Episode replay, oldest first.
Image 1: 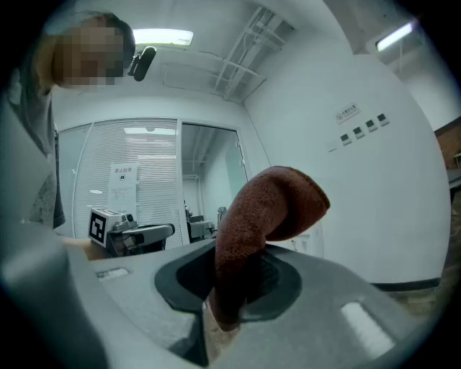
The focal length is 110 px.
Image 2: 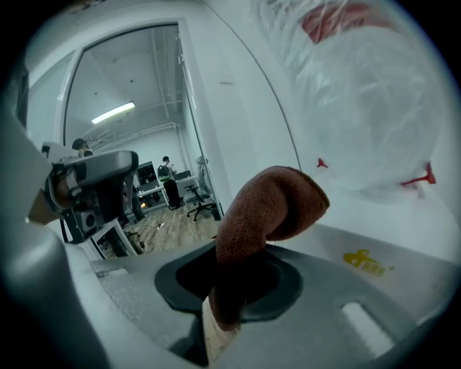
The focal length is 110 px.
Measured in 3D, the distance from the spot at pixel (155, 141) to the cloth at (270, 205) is 4.660 m.
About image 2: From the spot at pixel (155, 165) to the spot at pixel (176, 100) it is 2.361 m.
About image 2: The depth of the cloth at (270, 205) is 0.074 m.
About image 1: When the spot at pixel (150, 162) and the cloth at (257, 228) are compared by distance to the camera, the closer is the cloth at (257, 228).
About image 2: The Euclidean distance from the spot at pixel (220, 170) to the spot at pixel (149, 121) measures 4.135 m.
